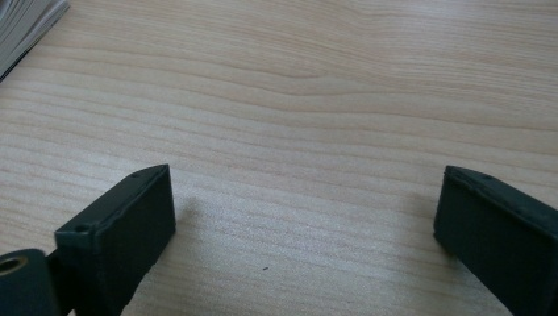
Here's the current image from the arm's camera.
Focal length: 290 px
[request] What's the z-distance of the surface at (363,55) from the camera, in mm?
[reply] approx. 136 mm
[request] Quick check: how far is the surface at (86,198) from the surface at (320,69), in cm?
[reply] approx. 11.0 cm
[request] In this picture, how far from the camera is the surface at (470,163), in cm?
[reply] approx. 11.0 cm
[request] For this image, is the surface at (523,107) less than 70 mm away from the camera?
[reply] nope
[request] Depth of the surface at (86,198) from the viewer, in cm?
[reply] approx. 10.5 cm
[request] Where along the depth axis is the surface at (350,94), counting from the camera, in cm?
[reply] approx. 12.5 cm
